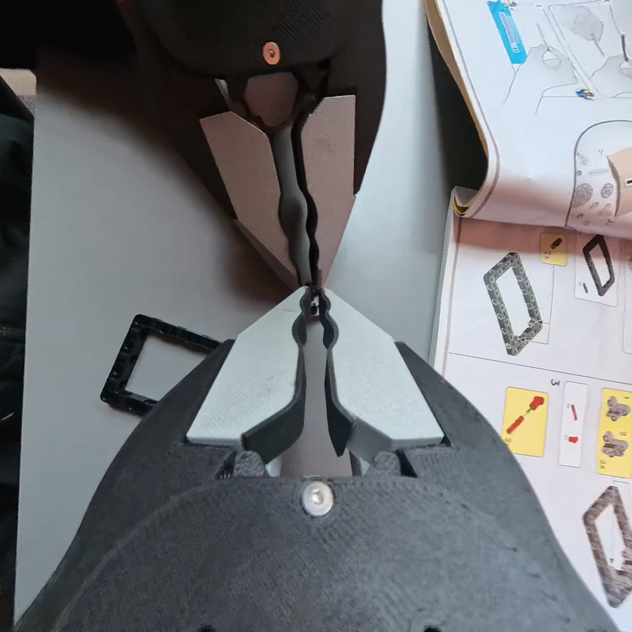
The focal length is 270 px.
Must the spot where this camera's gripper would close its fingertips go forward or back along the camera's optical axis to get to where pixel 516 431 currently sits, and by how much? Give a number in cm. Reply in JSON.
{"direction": "forward", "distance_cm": 2.2}

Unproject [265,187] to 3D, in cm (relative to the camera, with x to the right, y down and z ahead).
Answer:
(-2.4, -6.0, 12.3)

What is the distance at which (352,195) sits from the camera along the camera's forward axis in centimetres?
13.4

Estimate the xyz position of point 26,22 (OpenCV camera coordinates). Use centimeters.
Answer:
(-19.5, -19.8, 17.9)

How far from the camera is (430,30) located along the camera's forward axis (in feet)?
0.672

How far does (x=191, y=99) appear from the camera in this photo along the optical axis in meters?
0.100

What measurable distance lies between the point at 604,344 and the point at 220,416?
0.828 ft

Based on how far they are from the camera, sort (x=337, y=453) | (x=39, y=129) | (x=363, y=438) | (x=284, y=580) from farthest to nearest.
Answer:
(x=39, y=129) → (x=337, y=453) → (x=363, y=438) → (x=284, y=580)

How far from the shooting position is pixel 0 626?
369mm

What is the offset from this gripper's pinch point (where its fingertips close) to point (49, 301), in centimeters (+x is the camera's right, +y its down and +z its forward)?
(-16.9, 0.5, 1.6)

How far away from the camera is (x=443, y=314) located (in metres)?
0.179

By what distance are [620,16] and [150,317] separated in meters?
0.403

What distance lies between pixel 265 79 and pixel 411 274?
135mm

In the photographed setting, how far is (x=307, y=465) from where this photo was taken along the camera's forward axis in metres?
0.169

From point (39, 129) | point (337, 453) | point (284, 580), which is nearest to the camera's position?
point (284, 580)

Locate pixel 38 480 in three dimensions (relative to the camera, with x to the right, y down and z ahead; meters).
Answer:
(-0.166, 0.098, 0.158)

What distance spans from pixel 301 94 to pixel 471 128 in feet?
0.491

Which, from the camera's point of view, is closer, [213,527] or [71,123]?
[213,527]

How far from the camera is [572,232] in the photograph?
0.190 m

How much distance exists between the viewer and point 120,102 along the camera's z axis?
0.604ft

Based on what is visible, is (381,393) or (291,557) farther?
(381,393)

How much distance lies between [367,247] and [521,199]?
0.302 feet

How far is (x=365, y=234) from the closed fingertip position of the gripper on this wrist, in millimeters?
65

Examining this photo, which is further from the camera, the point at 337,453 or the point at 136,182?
the point at 136,182

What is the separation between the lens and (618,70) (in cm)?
18.3

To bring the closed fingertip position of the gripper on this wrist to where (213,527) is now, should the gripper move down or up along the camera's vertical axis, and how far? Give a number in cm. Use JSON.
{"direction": "down", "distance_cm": 5.1}

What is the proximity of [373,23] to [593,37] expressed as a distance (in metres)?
0.229
